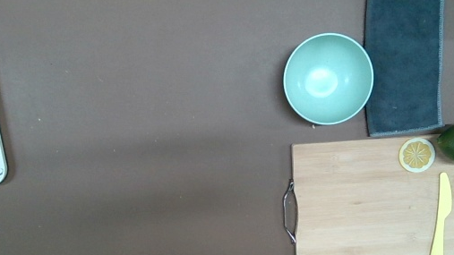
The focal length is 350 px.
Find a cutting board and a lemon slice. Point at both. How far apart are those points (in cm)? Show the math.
Cutting board: at (367, 211), depth ≈ 59.0 cm
Lemon slice: at (417, 154), depth ≈ 57.0 cm
Offset across the image ≈ 12.4 cm
Depth offset = 59.0 - 57.0 = 2.0 cm
Straight-line distance = √(offset across the image² + depth offset²) = √(12.4² + 2.0²) = 12.6 cm
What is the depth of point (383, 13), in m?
0.54
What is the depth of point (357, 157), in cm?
57.5
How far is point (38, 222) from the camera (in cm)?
60.5
